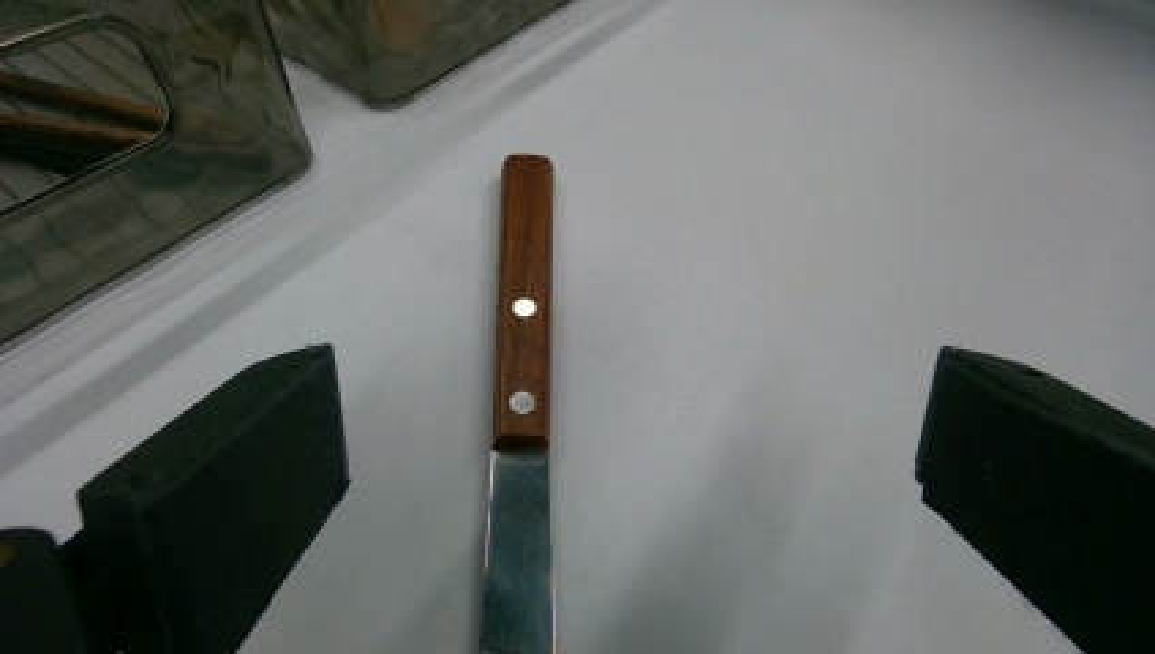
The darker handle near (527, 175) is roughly 1.3 centimetres across.
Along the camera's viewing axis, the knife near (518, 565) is 12.4 centimetres out.
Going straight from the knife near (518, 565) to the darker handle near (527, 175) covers 11.3 centimetres.
